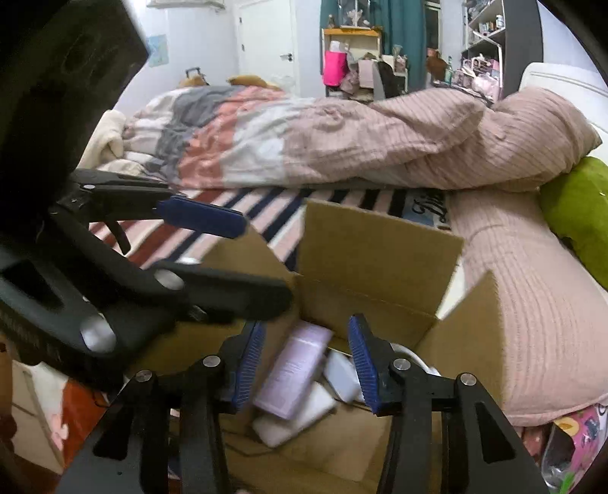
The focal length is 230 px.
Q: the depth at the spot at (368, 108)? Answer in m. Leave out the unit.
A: 0.422
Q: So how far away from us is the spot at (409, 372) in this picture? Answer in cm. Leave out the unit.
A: 6.8
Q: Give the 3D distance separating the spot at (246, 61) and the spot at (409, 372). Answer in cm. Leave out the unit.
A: 371.9
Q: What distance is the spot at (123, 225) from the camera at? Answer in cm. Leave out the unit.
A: 45.8
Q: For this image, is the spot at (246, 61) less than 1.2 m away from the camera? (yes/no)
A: no
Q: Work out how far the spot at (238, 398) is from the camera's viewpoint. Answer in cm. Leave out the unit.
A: 6.6
